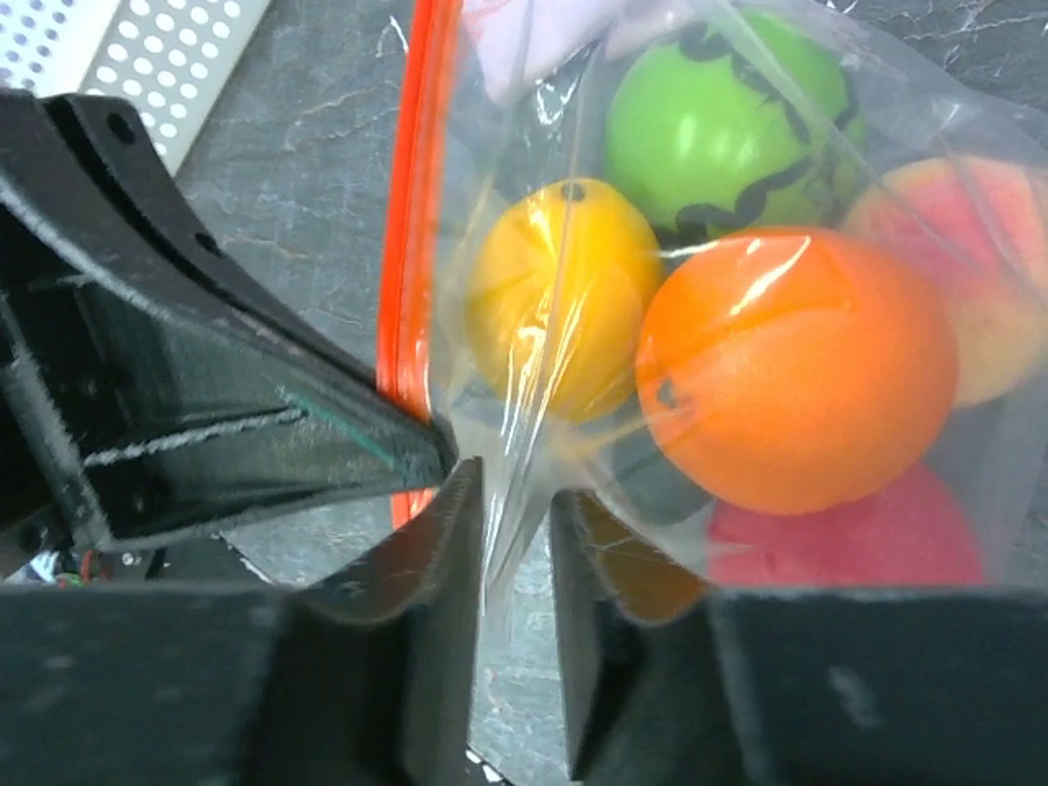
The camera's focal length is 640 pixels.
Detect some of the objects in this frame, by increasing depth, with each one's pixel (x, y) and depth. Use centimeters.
orange toy fruit: [780, 370], 16.1 cm
orange toy fruit: [562, 285], 17.8 cm
green toy watermelon: [698, 136], 20.2 cm
white perforated basket: [172, 59], 40.1 cm

